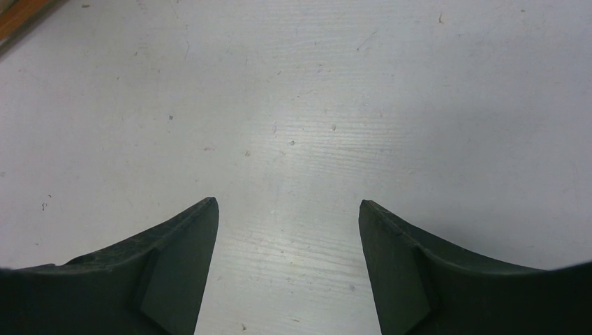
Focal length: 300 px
Depth order question: does point (75, 224) come after the table at (299, 105) going away from the camera? Answer yes or no.
yes
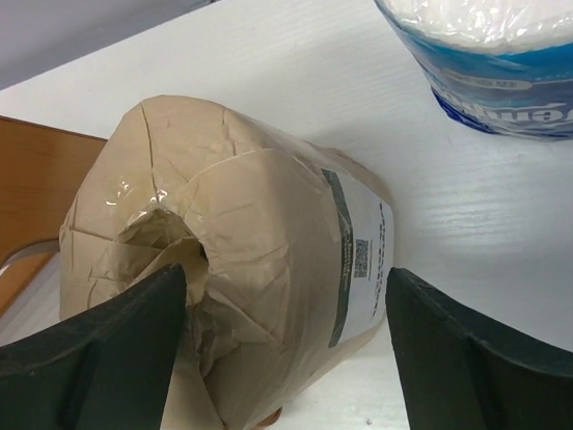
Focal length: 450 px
Depth order question: does the brown roll at (273, 231) come after point (521, 363) going away from the camera? Answer yes or no.
yes
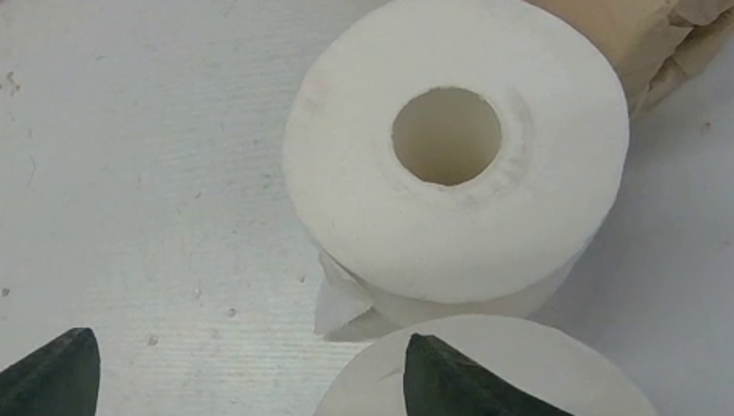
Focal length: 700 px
Depth order question: does point (18, 118) come after point (489, 85) going away from the camera? Answer yes or no.
yes
